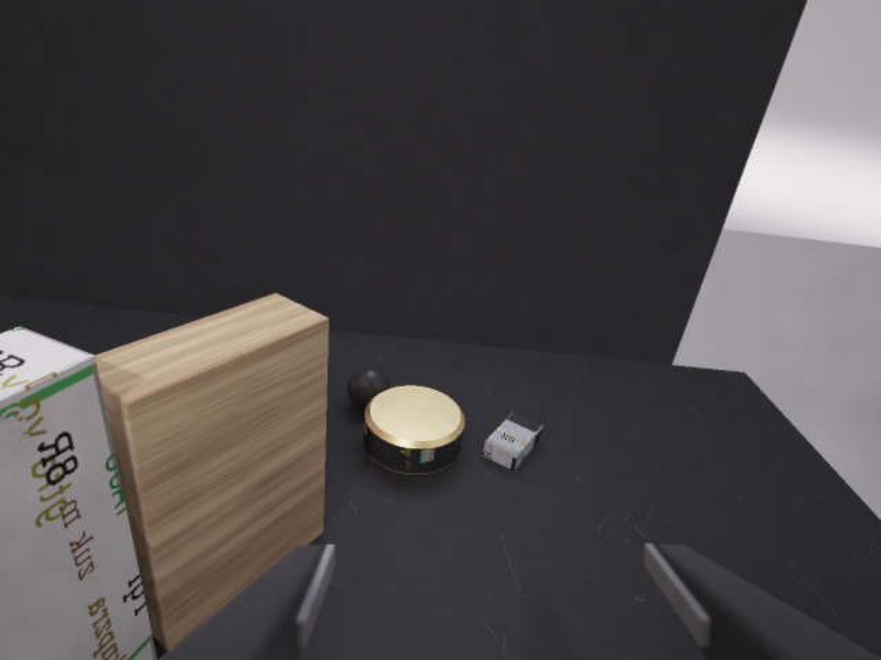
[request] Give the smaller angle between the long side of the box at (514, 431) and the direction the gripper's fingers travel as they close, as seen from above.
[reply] roughly 57°
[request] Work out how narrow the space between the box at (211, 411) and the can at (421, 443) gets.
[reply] roughly 7.5 cm
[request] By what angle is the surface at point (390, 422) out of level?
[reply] roughly 0°
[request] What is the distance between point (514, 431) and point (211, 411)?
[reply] roughly 28.8 cm
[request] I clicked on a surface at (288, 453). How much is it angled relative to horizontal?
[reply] roughly 90°
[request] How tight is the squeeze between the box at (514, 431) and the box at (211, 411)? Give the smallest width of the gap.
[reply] roughly 15.3 cm
